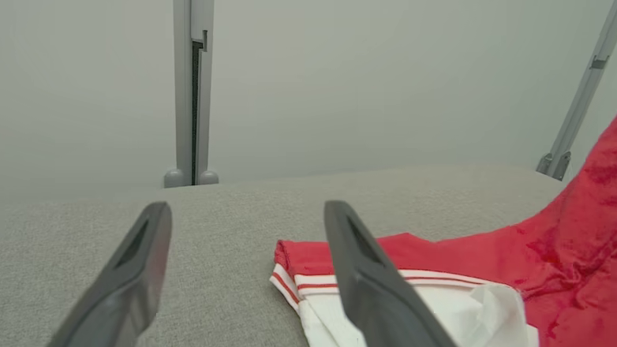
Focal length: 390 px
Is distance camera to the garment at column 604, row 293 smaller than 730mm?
yes
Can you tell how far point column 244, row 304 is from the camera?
265mm
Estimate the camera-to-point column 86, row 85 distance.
592mm
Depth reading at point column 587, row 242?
335mm
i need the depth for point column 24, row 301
232mm
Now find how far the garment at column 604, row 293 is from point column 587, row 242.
47mm
